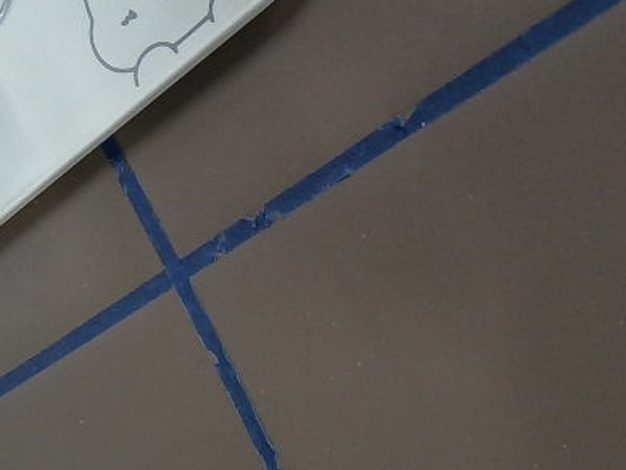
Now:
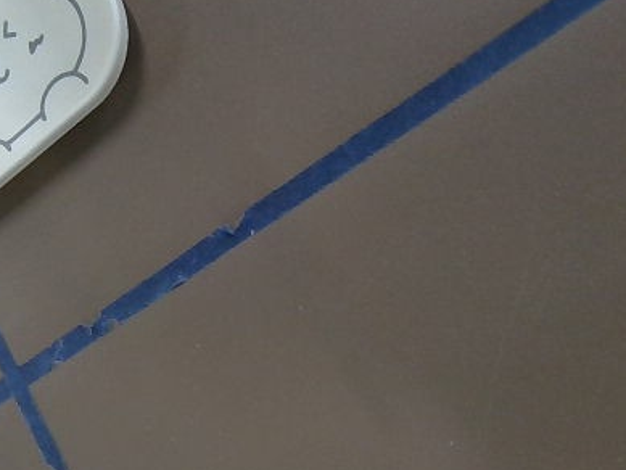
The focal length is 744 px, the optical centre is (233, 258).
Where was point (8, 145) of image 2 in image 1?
[175, 48]
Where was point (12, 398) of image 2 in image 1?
[172, 289]
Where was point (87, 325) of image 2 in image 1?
[250, 219]
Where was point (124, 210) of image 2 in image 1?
[291, 106]
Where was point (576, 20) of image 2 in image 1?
out of view
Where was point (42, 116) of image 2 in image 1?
[210, 18]
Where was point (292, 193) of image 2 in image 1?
[466, 85]
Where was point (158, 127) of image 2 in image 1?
[329, 25]
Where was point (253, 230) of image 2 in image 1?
[424, 123]
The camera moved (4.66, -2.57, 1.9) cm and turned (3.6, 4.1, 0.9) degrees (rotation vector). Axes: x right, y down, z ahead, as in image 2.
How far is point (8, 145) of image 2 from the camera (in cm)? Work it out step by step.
Match in image 1: (175, 48)
Lens distortion: small
With the camera's turn undone = (175, 48) rotated by (-3.6, -4.1, -0.9) degrees = (119, 98)
Parallax in x = 119 − 8 = 111 px
Pixels from centre = 119 − 233 = -114 px
Depth = (focal length × move right − pixels from centre × move ahead) ÷ parallax = (744 × 4.66 − (-114) × 1.9) ÷ 111 = (3467.04 − (-216.6)) ÷ 111 = 3683.64 ÷ 111 = 33.2 cm
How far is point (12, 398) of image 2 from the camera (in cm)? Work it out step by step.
Match in image 1: (172, 289)
Lens distortion: small
With the camera's turn undone = (172, 289) rotated by (-3.6, -4.1, -0.9) degrees = (118, 338)
Parallax in x = 118 − 12 = 106 px
Pixels from centre = 118 − 233 = -115 px
Depth = (focal length × move right − pixels from centre × move ahead) ÷ parallax = (744 × 4.66 − (-115) × 1.9) ÷ 106 = (3467.04 − (-218.5)) ÷ 106 = 3685.54 ÷ 106 = 34.8 cm
